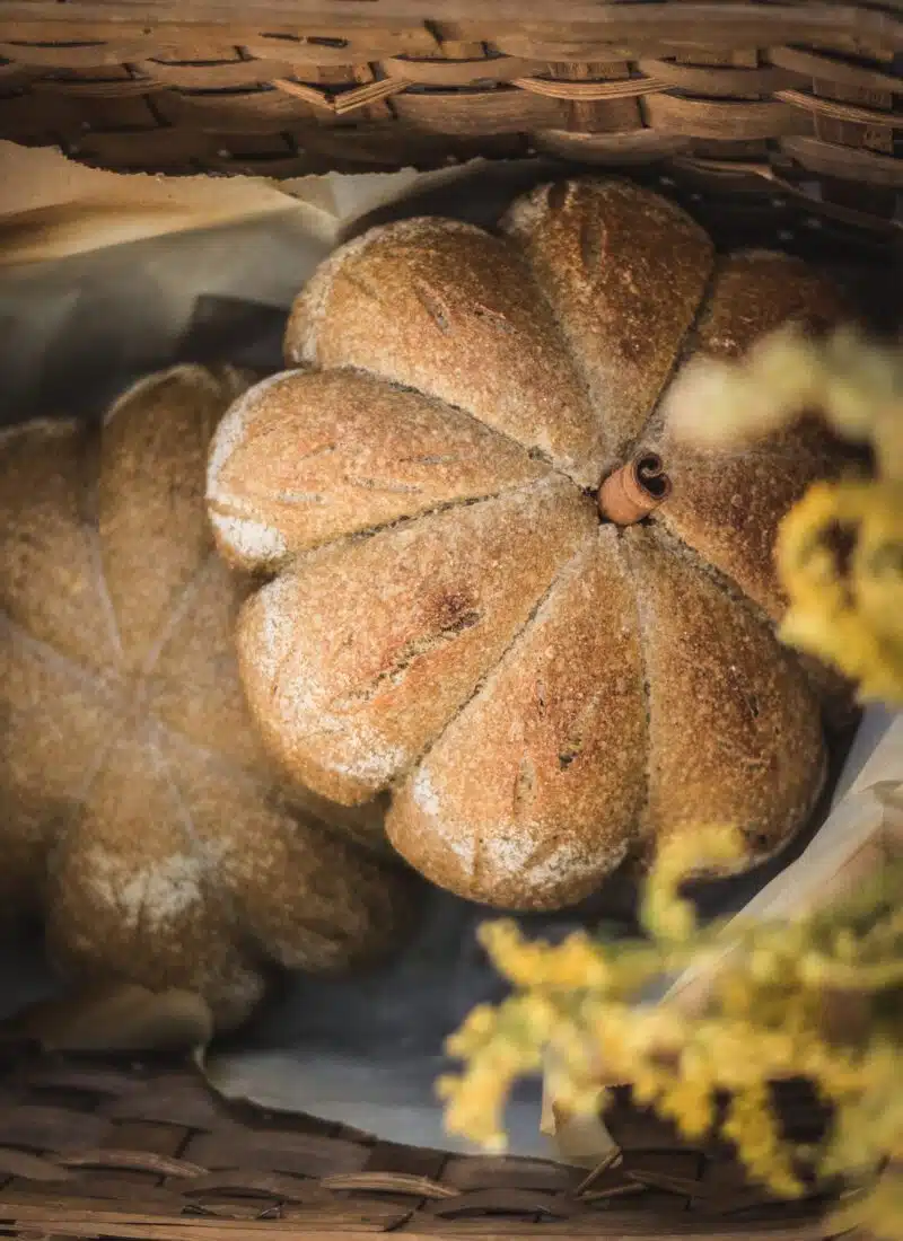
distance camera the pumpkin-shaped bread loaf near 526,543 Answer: approximately 575 mm
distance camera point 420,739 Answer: approximately 591 mm
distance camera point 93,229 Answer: approximately 644 mm
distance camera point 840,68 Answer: approximately 533 mm
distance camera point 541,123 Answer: approximately 595 mm
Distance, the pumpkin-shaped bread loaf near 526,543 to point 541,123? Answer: approximately 128 mm
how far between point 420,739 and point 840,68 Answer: approximately 224 mm
